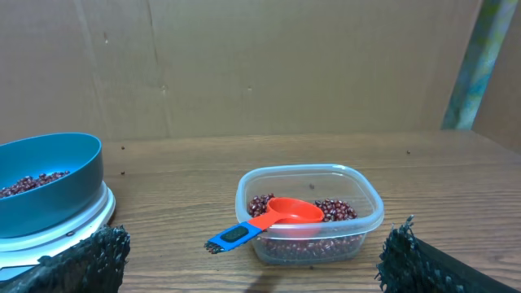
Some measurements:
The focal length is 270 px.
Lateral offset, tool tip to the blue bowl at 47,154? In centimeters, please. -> left by 31.5
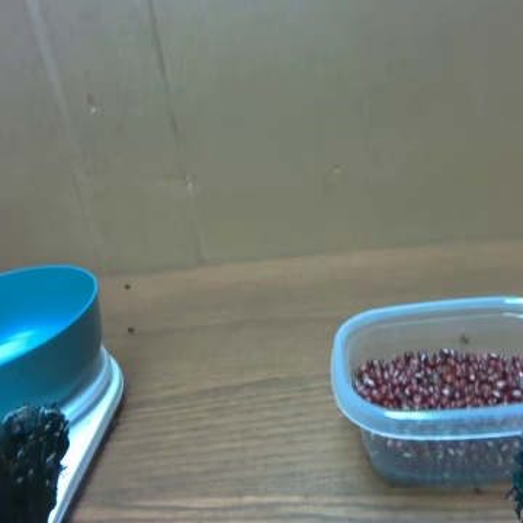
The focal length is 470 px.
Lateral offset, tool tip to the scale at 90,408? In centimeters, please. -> left by 16.1
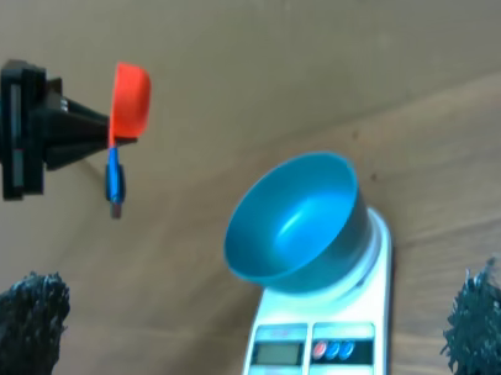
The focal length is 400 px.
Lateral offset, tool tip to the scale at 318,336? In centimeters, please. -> right by 5.2
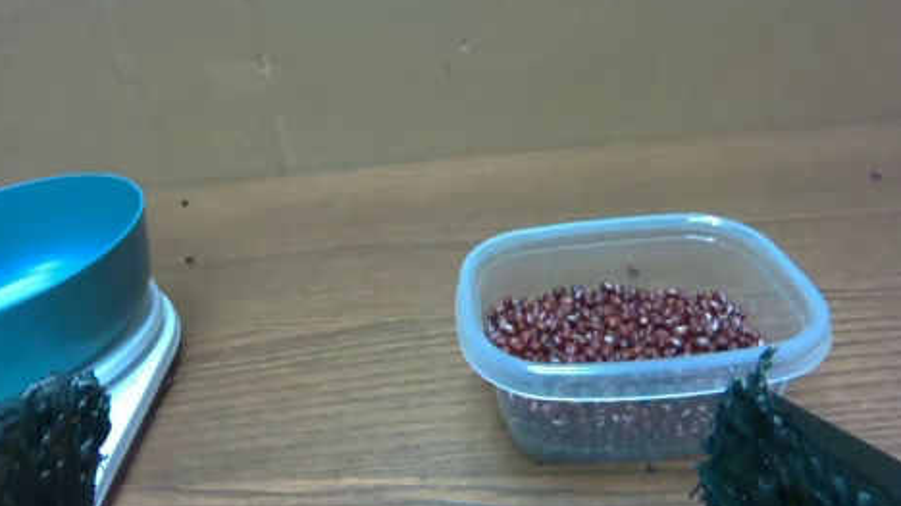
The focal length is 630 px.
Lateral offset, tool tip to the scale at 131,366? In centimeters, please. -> left by 16.3
